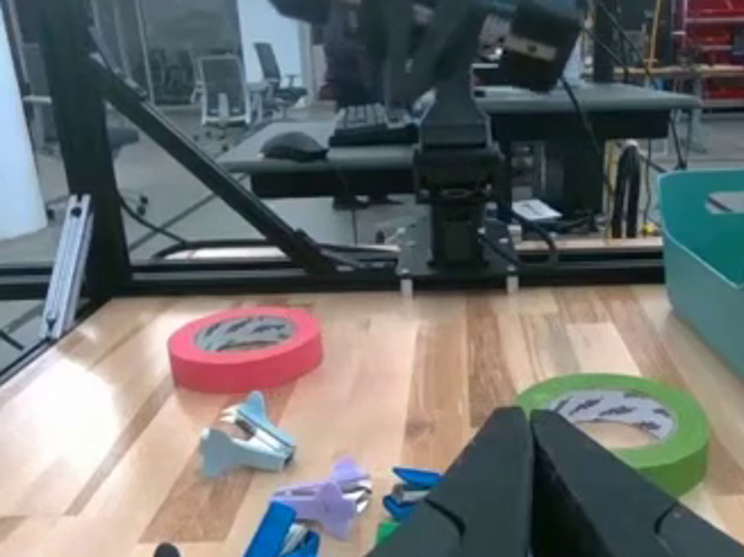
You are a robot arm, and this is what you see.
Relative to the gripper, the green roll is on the right.
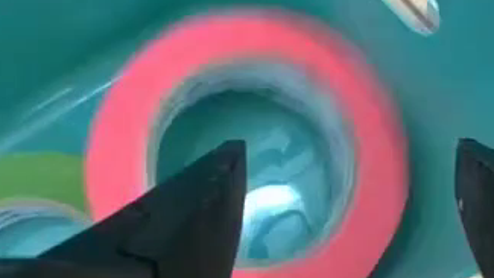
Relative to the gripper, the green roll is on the left.
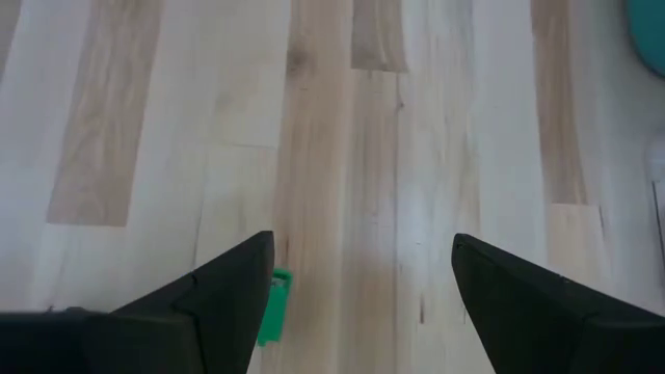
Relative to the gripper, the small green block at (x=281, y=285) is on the left.
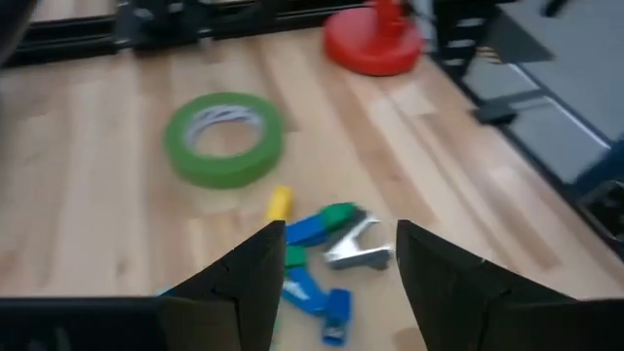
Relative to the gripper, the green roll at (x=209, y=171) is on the left.
